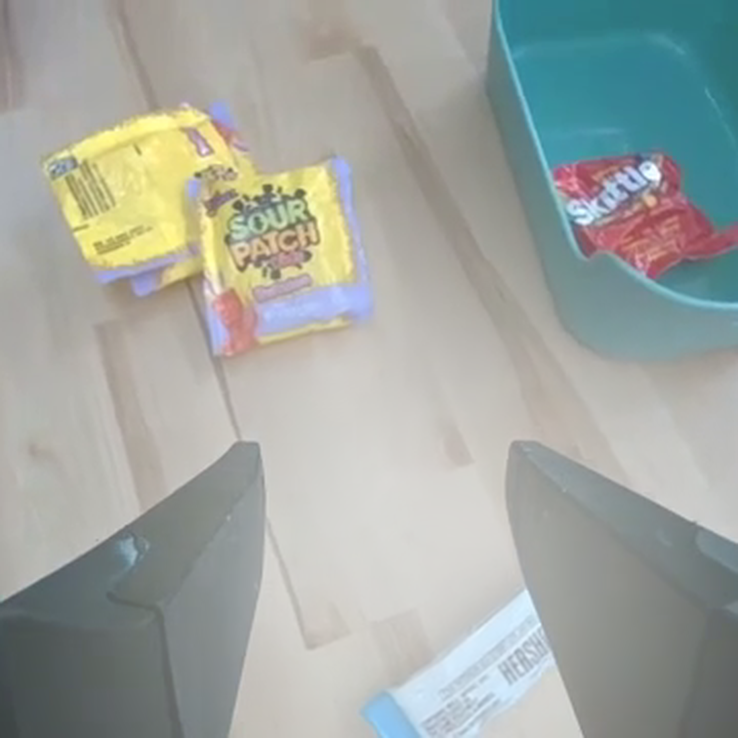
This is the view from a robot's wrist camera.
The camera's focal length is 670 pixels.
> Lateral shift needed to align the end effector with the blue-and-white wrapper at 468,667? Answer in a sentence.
The left-right offset of the blue-and-white wrapper at 468,667 with respect to the end effector is 3.3cm to the right.
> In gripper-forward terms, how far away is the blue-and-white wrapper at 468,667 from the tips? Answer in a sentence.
To be level with the blue-and-white wrapper at 468,667, the gripper must still advance 8.4cm.
